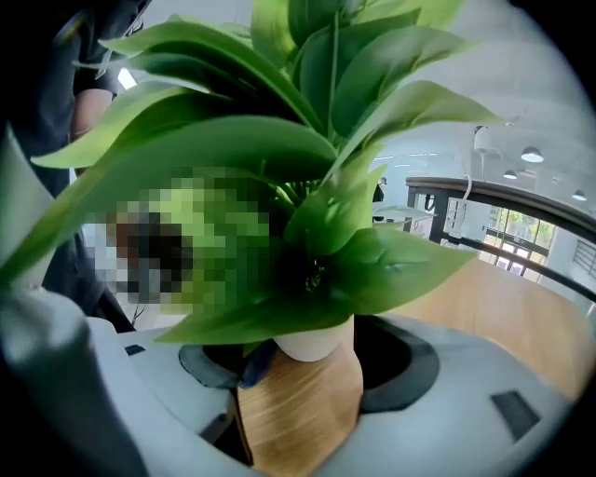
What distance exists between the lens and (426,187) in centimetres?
47.5

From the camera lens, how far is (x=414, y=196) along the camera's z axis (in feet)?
1.76

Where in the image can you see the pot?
(315, 343)

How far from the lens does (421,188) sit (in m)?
0.50
